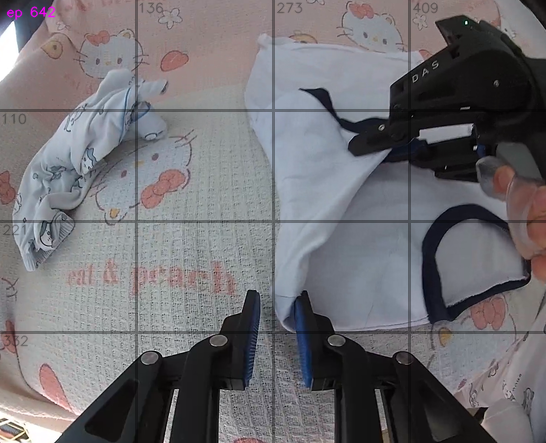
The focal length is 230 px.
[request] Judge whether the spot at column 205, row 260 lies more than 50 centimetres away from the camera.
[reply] no
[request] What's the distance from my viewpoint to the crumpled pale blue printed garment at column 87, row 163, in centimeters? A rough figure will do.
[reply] 24
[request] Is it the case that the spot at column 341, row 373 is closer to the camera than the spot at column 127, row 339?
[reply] yes
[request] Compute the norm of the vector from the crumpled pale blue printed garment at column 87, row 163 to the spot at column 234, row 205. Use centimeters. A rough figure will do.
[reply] 25
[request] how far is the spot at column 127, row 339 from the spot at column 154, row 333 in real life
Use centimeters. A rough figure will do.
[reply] 3
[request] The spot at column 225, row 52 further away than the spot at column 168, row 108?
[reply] yes
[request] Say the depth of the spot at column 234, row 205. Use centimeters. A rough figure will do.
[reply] 21
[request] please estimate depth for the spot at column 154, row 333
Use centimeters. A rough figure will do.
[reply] 16
